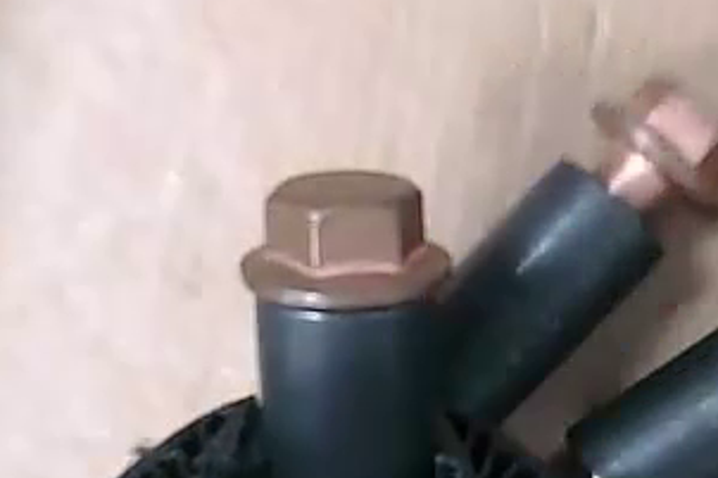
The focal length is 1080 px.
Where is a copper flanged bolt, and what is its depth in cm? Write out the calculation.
Pixel: (671, 151)
Edges: (628, 201), (692, 101)
Size in the image = √((692 - 628)² + (201 - 101)²) = 119 px
Real size ≈ 1.4 cm
Depth = focal length · real size / size in the image = 1080 · 1.4 / 119 = 12.7 cm
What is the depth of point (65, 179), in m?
0.161
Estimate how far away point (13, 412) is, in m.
0.163
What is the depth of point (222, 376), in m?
0.158
